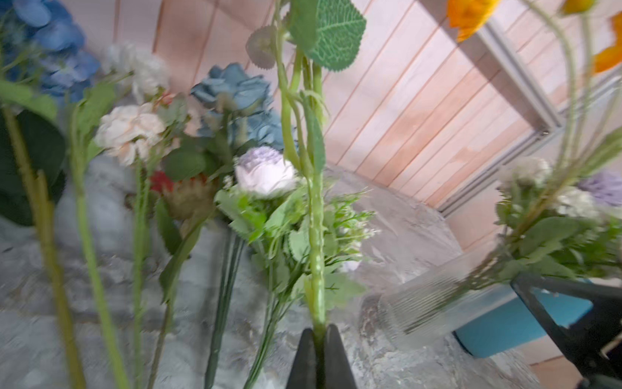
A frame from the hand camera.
Q1. Which is closer to where the photo was taken from, pixel (440, 119) or pixel (402, 193)?
A: pixel (402, 193)
B: pixel (440, 119)
A1. B

Q2. depth of pixel (409, 122)
A: 145 cm
B: 94 cm
C: 62 cm
A2. C

Q3. whether pixel (174, 123) is farther from the viewer than pixel (484, 372)
A: No
B: Yes
A3. A

Q4. Depth reading at pixel (57, 69)?
A: 30 cm
B: 19 cm
A4. A

Q5. For this image, determine the depth of pixel (194, 70).
A: 22 cm
B: 45 cm
C: 11 cm
D: 5 cm
A5. B

Q6. distance from pixel (440, 119) to pixel (402, 193)?
A: 22 cm
B: 41 cm
C: 77 cm
A6. A

Q7. Now find how far pixel (57, 69) is from pixel (194, 70).
A: 2 cm
B: 9 cm
C: 4 cm
D: 19 cm
A7. D

